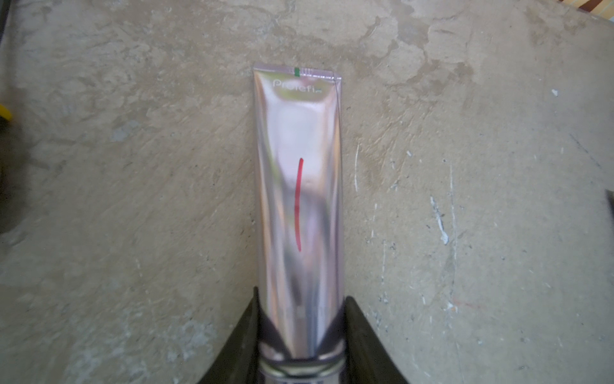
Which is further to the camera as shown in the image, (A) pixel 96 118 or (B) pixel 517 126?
(B) pixel 517 126

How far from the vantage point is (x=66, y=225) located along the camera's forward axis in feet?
0.325

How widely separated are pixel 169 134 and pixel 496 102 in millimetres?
219

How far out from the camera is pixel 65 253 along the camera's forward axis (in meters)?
0.097

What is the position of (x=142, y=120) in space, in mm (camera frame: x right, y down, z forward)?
(-87, -34, 115)

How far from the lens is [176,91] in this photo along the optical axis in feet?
0.399

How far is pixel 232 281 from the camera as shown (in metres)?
0.104

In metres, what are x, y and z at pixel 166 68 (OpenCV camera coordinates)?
(-0.080, -0.065, 0.124)

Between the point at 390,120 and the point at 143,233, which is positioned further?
the point at 390,120

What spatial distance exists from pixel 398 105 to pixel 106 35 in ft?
0.592

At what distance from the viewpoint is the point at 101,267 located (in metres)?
0.097

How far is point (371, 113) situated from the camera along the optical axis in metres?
0.138

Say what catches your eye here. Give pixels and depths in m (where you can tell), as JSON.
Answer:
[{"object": "worn beige tabletop", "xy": [132, 166], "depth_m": 0.109}, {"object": "shiny silver toothpaste tube", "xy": [299, 199]}]

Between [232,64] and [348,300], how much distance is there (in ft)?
0.453

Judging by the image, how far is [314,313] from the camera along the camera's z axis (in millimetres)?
76

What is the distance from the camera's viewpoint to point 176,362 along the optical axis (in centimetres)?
9.4

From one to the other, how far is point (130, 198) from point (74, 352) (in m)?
0.062

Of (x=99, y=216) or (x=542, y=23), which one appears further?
(x=542, y=23)
